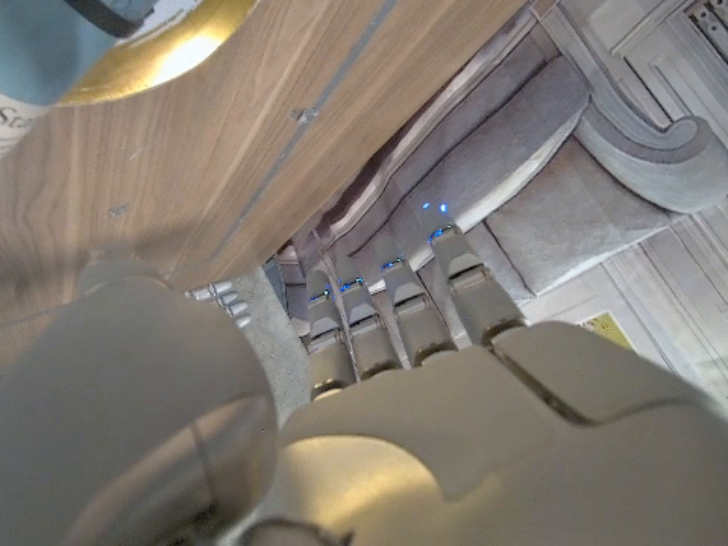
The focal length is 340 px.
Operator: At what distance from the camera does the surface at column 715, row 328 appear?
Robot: The depth is 48.1 centimetres.
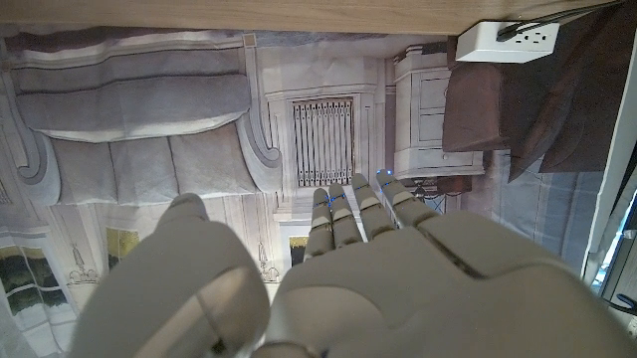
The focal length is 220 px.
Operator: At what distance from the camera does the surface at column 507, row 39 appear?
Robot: The depth is 37.2 centimetres.
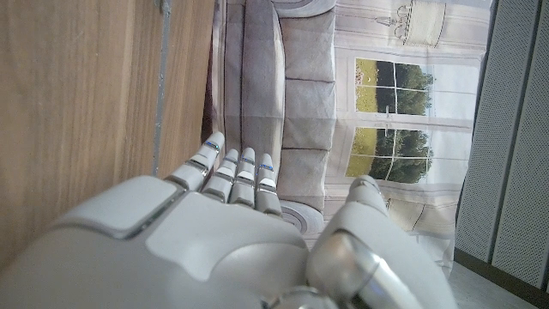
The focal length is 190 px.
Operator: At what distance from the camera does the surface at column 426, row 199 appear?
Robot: The depth is 61.4 centimetres.
